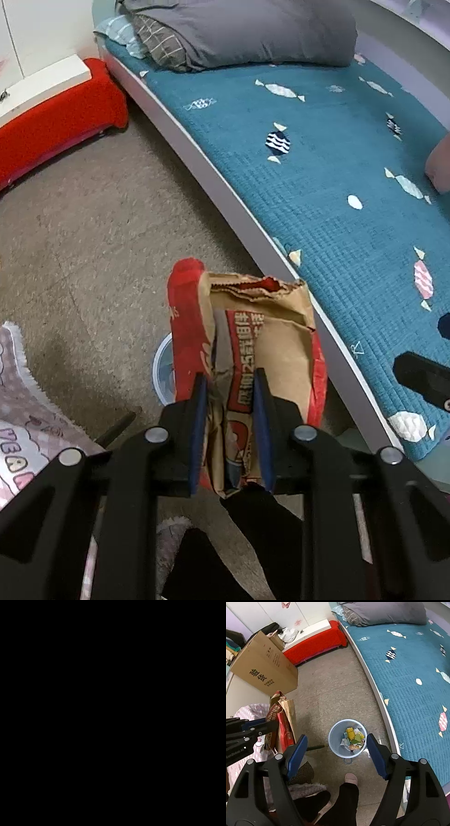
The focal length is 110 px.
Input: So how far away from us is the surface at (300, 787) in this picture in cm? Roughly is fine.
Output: approximately 58 centimeters
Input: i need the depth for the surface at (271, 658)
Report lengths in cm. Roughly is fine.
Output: approximately 83 centimeters
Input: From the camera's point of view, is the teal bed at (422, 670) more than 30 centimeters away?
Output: yes
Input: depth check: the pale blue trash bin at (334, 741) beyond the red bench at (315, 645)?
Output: no
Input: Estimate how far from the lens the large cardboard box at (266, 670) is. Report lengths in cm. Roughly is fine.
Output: approximately 86 centimeters
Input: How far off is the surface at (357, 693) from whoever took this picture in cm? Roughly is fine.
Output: approximately 100 centimeters
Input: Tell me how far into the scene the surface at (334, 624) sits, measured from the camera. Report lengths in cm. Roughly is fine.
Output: approximately 96 centimeters
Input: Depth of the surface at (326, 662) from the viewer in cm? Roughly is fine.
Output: approximately 125 centimeters
